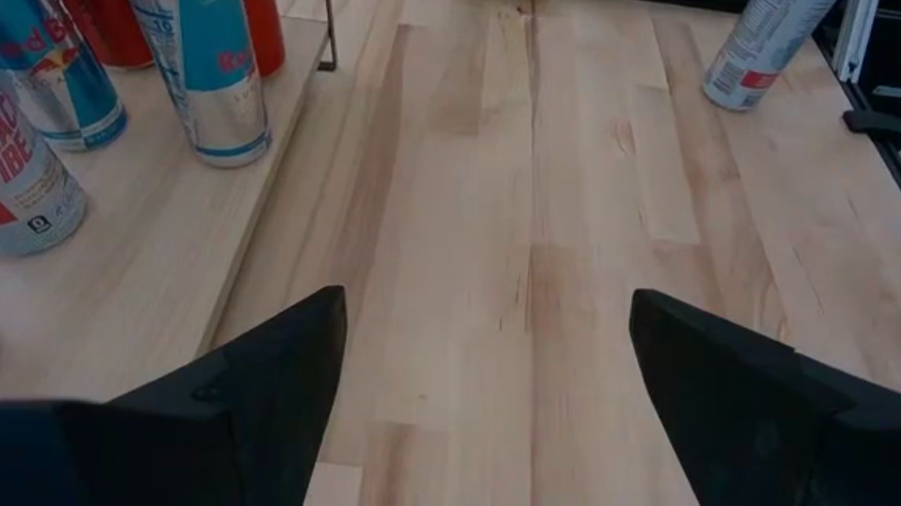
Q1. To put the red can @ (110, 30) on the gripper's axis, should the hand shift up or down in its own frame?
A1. up

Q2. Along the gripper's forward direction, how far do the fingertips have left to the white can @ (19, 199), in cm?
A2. 15cm

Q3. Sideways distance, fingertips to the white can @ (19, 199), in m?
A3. left: 0.23m

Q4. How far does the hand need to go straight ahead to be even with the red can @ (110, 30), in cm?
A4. 27cm

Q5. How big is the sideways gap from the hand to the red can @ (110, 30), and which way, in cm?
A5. left: 25cm

